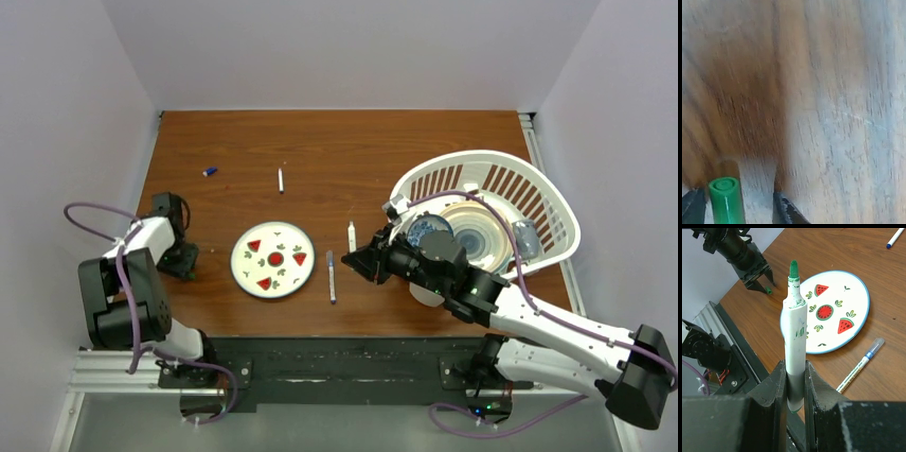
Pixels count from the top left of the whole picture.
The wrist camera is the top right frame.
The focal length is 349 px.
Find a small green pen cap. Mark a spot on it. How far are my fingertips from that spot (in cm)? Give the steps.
Where the fingertips would meet: pixel (737, 200), depth ~ 14.8 cm
Small green pen cap: pixel (726, 211), depth ~ 14.2 cm
Forward = object depth - fingertip depth = 14.2 - 14.8 = -0.6 cm
Right of the fingertips ~ -0.4 cm
Down from the fingertips ~ 0.4 cm
Total distance = sqrt(forward**2 + right**2 + down**2) = sqrt((-0.6)**2 + (-0.4)**2 + 0.4**2) = 0.8 cm
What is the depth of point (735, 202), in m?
0.142
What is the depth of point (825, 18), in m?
0.118
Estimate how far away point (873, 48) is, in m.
0.122
